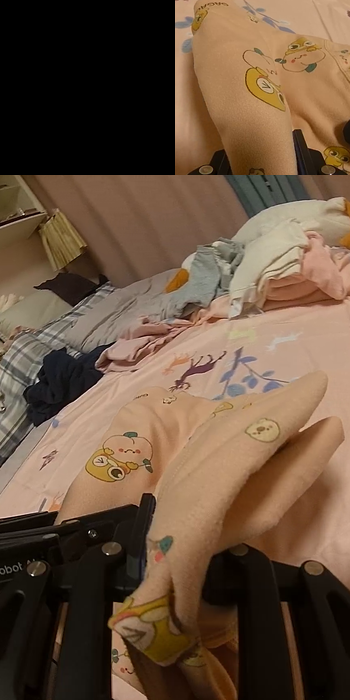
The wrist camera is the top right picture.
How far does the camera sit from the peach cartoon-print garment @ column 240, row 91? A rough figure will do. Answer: Estimated at 92 mm.
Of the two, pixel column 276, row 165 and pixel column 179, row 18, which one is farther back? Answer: Pixel column 179, row 18, it's more distant.
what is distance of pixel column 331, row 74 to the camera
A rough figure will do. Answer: 145 mm from the camera.
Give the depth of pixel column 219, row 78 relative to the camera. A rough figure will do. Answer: Depth: 99 mm.
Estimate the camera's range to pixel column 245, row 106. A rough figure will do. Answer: Around 88 mm.
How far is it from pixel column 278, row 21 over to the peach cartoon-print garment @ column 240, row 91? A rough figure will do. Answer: Approximately 260 mm.
